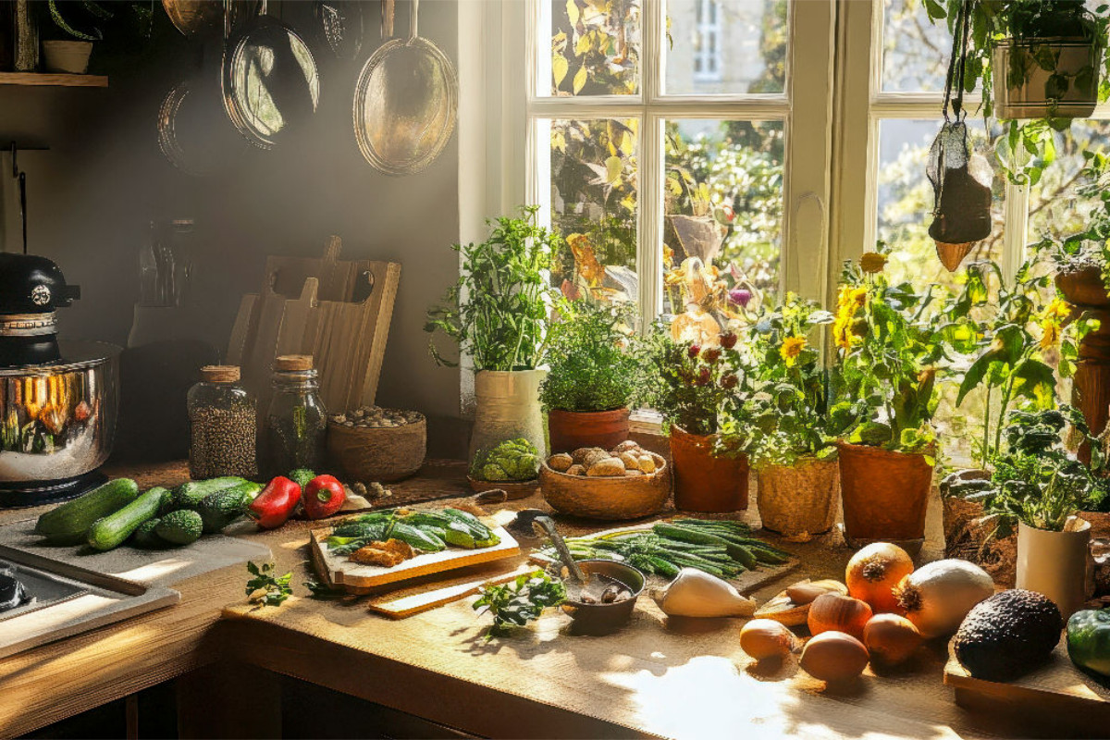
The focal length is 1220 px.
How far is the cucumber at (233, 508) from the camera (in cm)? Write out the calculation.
Opposite edges: (203, 524), (262, 484)
True size ≈ 11.6 cm
Size in the image = √((262 − 203)² + (524 − 484)²) = 71 px
Depth = focal length × true size / size in the image = 1220 × 11.6 / 71 = 199.3 cm
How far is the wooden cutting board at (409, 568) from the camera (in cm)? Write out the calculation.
Opposite edges: (312, 555), (520, 552)
True size ≈ 29.8 cm
Size in the image = √((520 − 312)² + (555 − 552)²) = 208 px
Depth = focal length × true size / size in the image = 1220 × 29.8 / 208 = 174.8 cm
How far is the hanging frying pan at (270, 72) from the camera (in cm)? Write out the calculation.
Opposite edges: (266, 14), (266, 147)
True size ≈ 26.7 cm
Size in the image = 147 − 14 = 133 px
Depth = focal length × true size / size in the image = 1220 × 26.7 / 133 = 244.9 cm
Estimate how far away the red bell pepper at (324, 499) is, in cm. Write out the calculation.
Opposite edges: (323, 474), (323, 518)
True size ≈ 7.5 cm
Size in the image = 518 − 474 = 44 px
Depth = focal length × true size / size in the image = 1220 × 7.5 / 44 = 208.0 cm
